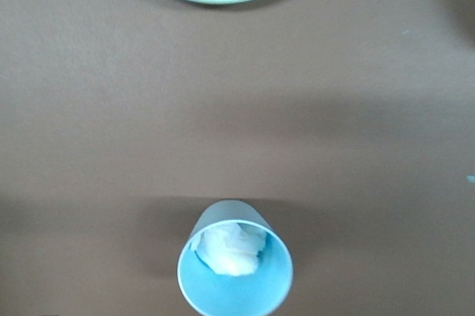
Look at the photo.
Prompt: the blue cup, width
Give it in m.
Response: 0.081

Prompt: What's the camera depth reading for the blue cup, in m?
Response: 0.294

